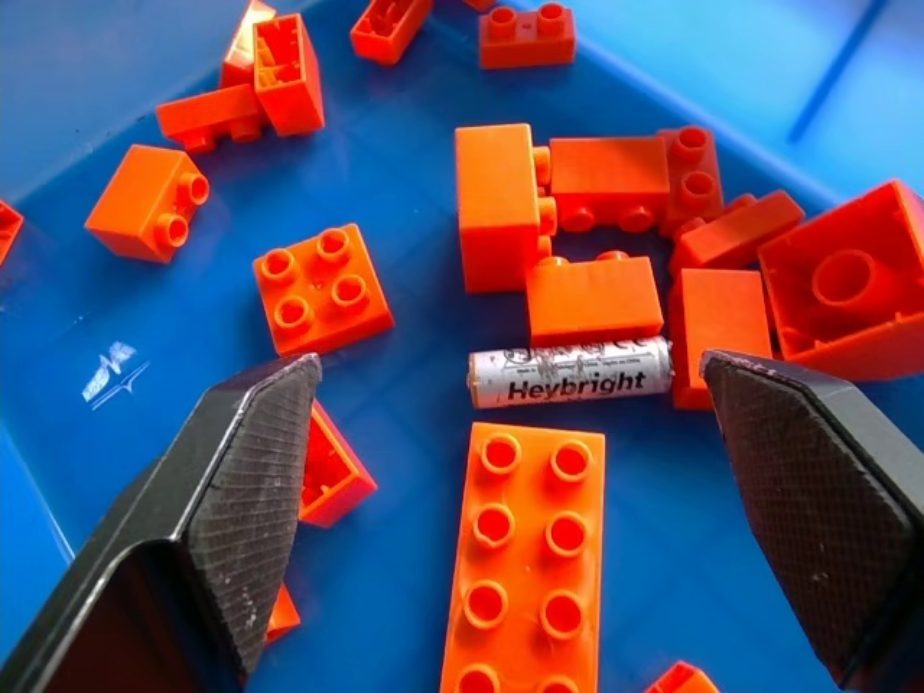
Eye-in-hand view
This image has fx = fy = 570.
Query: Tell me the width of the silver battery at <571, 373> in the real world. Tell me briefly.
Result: Around 0.013 m across.
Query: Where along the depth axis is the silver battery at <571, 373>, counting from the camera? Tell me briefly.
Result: About 0.138 m.
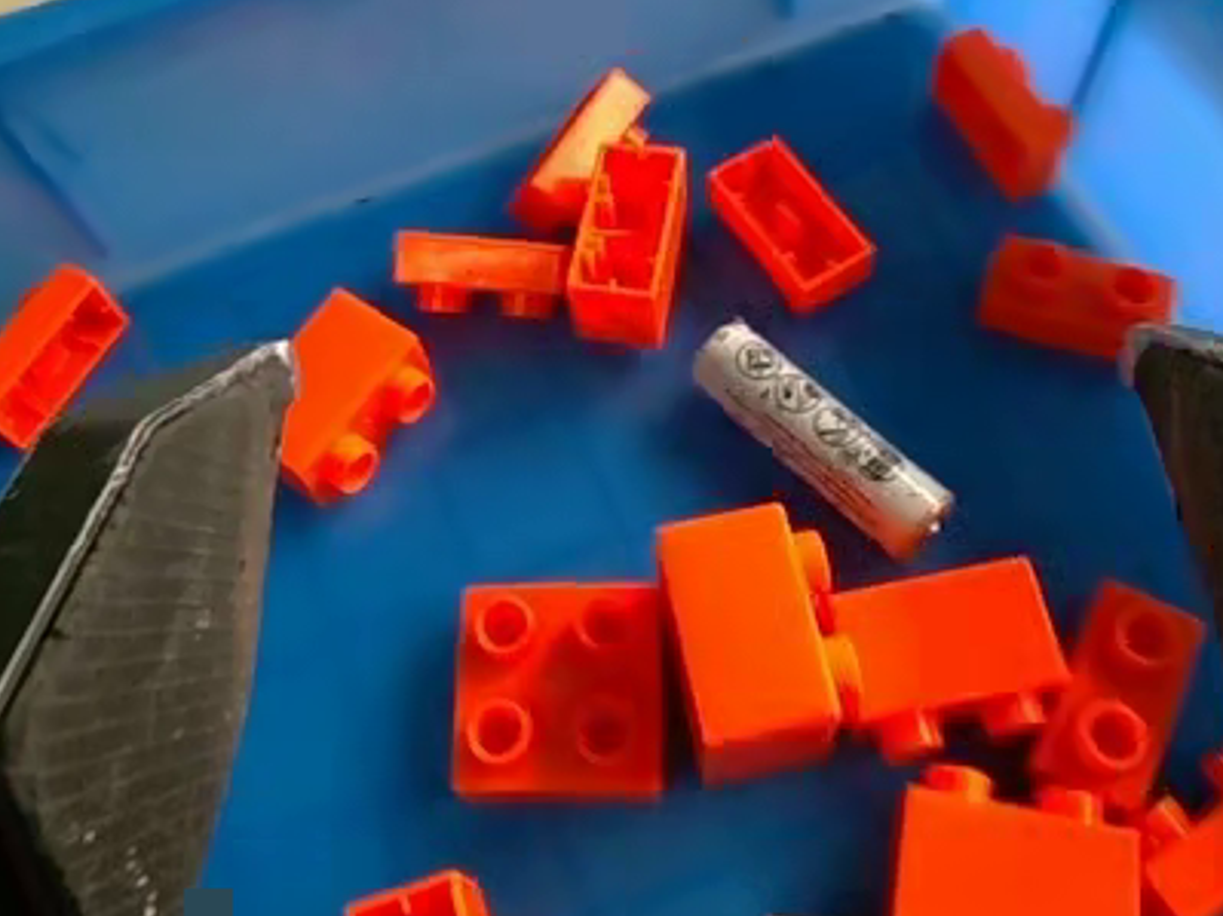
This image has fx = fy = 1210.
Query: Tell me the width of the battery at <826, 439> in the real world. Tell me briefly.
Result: Around 0.013 m across.
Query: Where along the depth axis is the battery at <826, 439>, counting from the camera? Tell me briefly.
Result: About 0.189 m.
